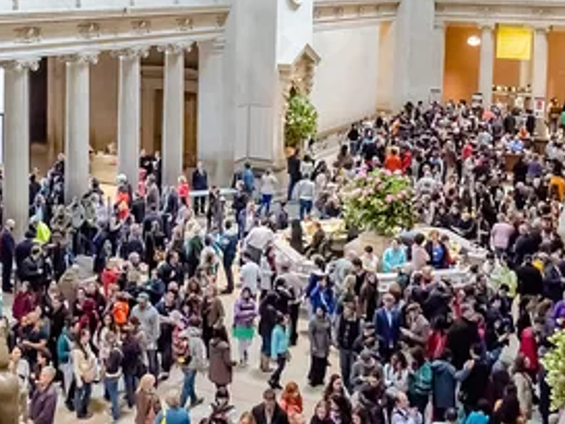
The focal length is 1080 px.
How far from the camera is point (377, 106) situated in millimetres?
33340

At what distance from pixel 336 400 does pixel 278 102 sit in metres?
14.6

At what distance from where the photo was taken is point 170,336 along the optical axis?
473 inches

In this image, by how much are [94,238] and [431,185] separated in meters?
6.61

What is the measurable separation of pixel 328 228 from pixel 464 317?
7103 mm

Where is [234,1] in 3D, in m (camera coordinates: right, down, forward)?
(-0.99, -4.42, 22.30)

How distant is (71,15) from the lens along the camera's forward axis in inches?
694

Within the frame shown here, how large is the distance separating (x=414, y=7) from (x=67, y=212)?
17.5m

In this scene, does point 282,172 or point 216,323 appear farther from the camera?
point 282,172

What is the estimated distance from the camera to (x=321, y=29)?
90.2ft

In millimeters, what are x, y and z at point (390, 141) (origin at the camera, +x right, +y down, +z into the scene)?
(2492, -1644, 25218)

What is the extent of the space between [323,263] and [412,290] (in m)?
3.51

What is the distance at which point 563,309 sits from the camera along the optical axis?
12330mm

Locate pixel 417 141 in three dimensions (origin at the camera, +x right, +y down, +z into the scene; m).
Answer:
(3.10, -1.64, 25.11)

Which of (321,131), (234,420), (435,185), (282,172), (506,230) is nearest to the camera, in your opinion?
(234,420)

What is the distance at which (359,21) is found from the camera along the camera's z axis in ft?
98.8

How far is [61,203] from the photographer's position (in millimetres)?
19784

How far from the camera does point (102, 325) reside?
12.4m

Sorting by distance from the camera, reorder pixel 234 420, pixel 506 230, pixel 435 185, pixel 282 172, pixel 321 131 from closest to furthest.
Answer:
pixel 234 420 < pixel 506 230 < pixel 435 185 < pixel 282 172 < pixel 321 131

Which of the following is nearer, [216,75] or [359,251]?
[359,251]

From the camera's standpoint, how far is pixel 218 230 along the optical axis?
18761 millimetres

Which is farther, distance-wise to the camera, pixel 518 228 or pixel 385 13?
pixel 385 13

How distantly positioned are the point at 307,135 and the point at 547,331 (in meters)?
12.4
